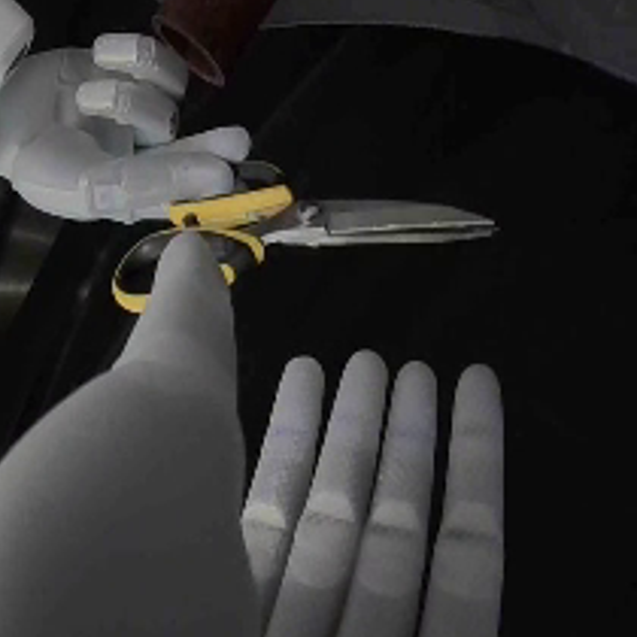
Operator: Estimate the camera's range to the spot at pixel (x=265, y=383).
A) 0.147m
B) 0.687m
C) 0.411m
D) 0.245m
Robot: B
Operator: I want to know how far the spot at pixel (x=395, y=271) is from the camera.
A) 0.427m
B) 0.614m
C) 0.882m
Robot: B
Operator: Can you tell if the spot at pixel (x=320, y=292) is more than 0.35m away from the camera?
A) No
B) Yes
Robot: B
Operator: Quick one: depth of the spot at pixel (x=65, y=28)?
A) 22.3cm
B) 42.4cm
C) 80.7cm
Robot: C
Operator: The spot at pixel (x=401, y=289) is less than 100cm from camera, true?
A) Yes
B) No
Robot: A
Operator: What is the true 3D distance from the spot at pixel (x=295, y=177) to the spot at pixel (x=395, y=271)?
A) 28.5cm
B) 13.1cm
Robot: A
